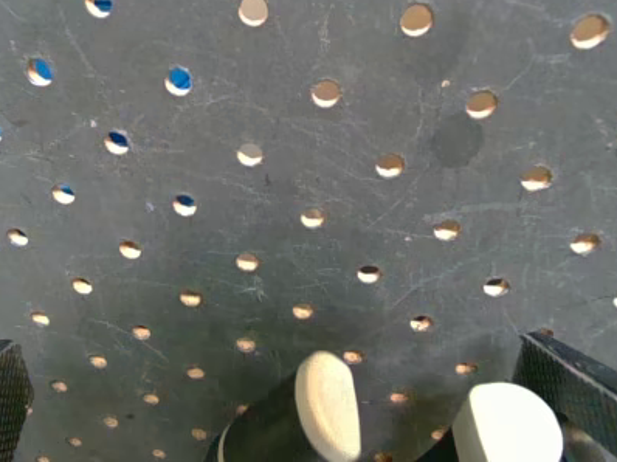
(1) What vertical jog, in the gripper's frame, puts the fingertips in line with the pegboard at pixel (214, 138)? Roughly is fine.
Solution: up: 4 centimeters
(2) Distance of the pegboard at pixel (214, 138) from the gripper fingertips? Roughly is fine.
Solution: 5 centimeters
